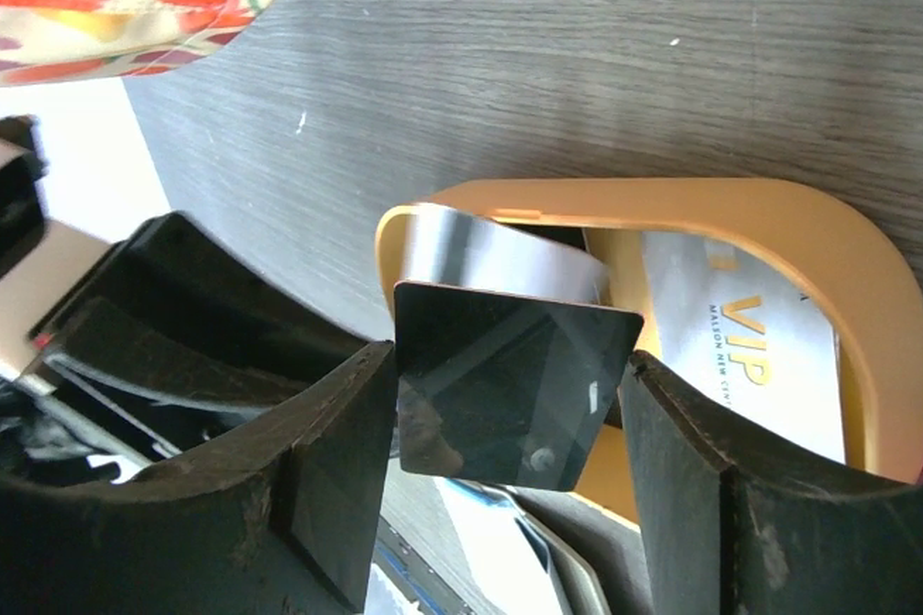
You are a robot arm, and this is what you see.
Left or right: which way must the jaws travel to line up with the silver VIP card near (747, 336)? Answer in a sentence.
Relative to the gripper, the silver VIP card near (747, 336) is on the right.
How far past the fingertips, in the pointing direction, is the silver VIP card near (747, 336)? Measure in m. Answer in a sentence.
The remaining forward travel before the fingers are even with the silver VIP card near (747, 336) is 0.012 m.
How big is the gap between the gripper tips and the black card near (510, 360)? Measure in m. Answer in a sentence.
The black card near (510, 360) lies roughly 0.008 m from the fingertips.
